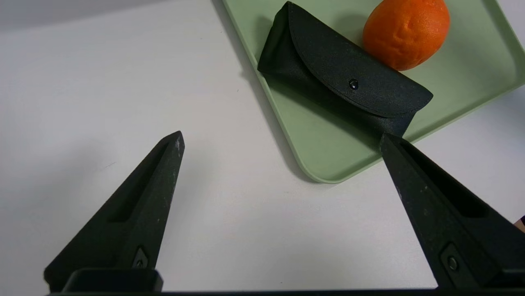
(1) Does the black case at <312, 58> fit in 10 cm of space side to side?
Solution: Yes
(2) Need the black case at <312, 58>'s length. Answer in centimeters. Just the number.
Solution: 15.9
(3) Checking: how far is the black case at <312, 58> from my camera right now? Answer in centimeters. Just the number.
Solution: 23.0
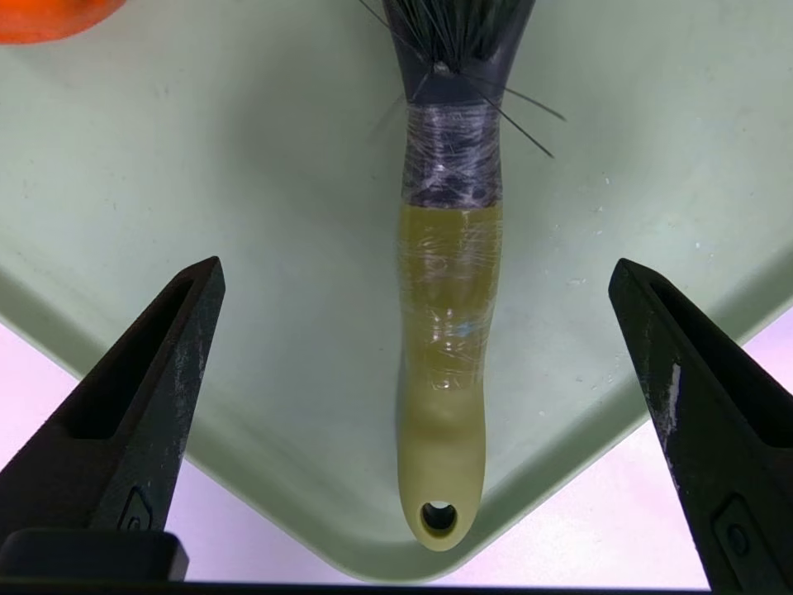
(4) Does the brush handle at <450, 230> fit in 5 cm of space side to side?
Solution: Yes
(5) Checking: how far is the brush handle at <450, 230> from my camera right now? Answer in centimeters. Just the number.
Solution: 13.6
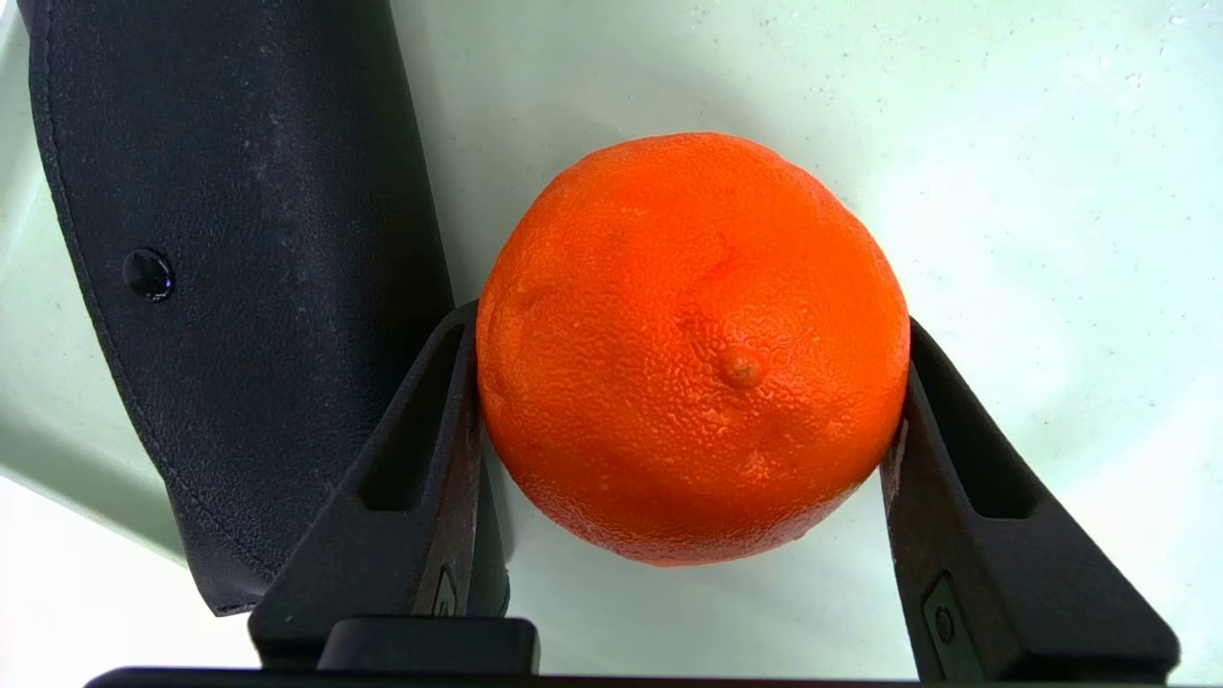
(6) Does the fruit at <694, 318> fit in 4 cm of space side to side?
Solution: No
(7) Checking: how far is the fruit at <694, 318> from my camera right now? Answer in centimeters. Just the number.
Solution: 8.0
